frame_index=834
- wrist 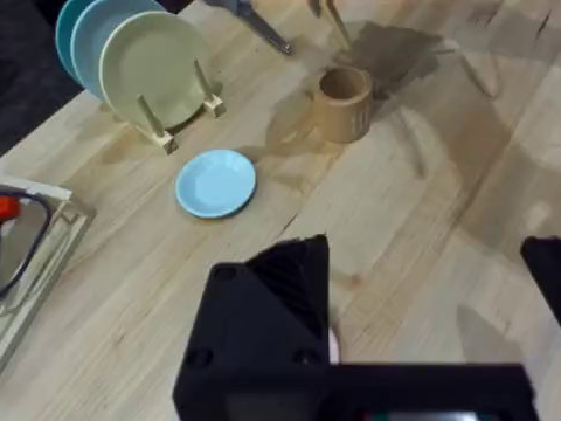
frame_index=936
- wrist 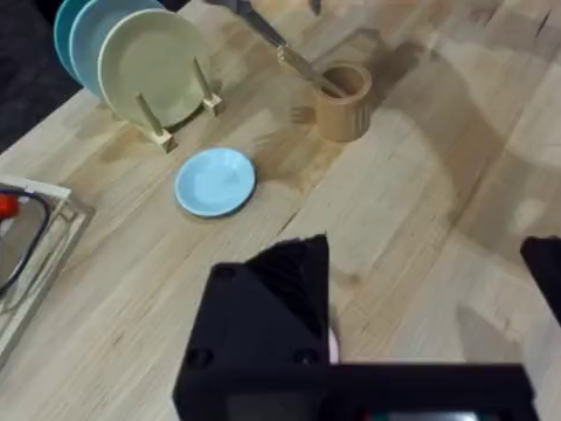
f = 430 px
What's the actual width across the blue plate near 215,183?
Approx. 0.081 meters.
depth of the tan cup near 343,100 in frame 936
Approx. 0.412 meters.
